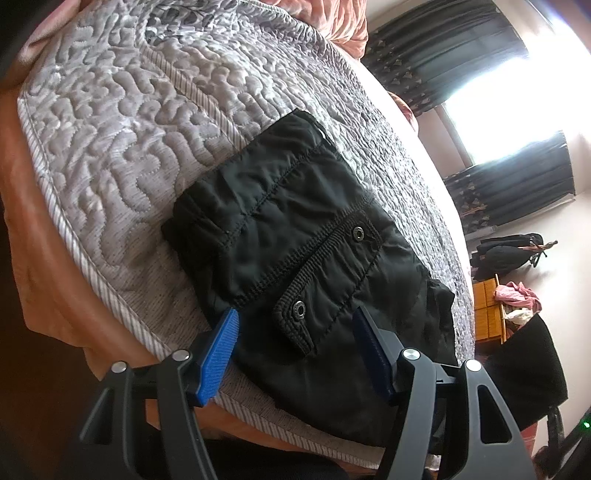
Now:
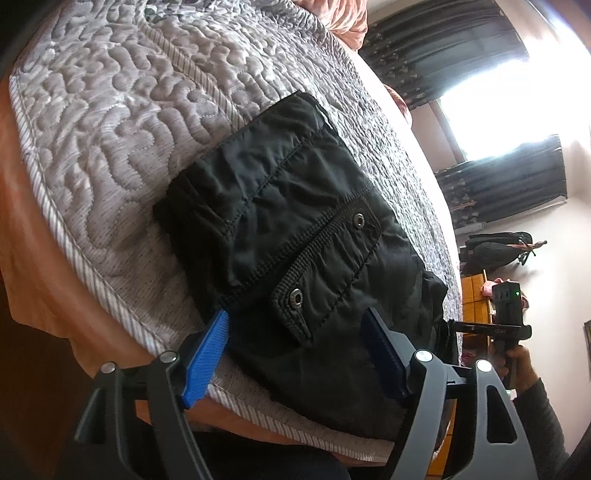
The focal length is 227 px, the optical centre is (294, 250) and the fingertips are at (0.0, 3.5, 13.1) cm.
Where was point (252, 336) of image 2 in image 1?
[256, 346]
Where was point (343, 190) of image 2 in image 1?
[341, 204]
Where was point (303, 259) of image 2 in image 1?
[304, 272]
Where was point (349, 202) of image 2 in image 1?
[348, 216]
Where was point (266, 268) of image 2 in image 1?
[268, 280]
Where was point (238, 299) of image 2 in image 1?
[242, 310]
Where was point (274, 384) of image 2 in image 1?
[278, 393]
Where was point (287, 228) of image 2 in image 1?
[288, 242]
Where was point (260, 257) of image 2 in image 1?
[262, 270]
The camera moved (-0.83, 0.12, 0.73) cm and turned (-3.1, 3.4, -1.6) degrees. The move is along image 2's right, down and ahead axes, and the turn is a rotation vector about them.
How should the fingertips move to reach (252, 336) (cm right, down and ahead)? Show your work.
Same point in image 1: (256, 346)
Lens distortion: small
With the camera's turn undone = (256, 346) rotated by (3.1, -3.4, 1.6) degrees = (240, 332)
Disparity in x = 240 - 252 = -12 px
Pixels from centre = 240 - 294 = -54 px
Depth = (focal length × move right - pixels from centre × move ahead) / disparity = (227 × (-0.83) - (-54) × 0.73) / (-12) = (-188.41 - (-39.42)) / (-12) = -148.99 / (-12) = 12.4 cm
Right of the camera ≈ -2.5 cm
Down from the camera ≈ 5.0 cm
Offset = (right, down, depth) - fingertips = (-2.5, 5.0, 12.4) - (0.0, 3.5, 13.1) = (-2.5, 1.5, -0.7) cm
Would closing now pinch that exact spot? maybe
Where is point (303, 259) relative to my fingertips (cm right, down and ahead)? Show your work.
Same point in image 1: (304, 272)
Lens distortion: small
With the camera's turn undone = (304, 272) rotated by (3.1, -3.4, 1.6) degrees = (290, 260)
Disparity in x = 290 - 303 = -13 px
Pixels from centre = 290 - 294 = -4 px
Depth = (focal length × move right - pixels from centre × move ahead) / disparity = (227 × (-0.83) - (-4) × 0.73) / (-13) = (-188.41 - (-2.92)) / (-13) = -185.49 / (-13) = 14.3 cm
Right of the camera = (x - centre x) × depth / focal length = (303 - 294) × 14.3 / 227 = 0.6 cm
Down from the camera = (y - centre y) × depth / focal length = (259 - 250) × 14.3 / 227 = 0.6 cm
Offset = (right, down, depth) - fingertips = (0.6, 0.6, 14.3) - (0.0, 3.5, 13.1) = (0.6, -2.9, 1.2) cm
Would closing now pinch that exact spot? no
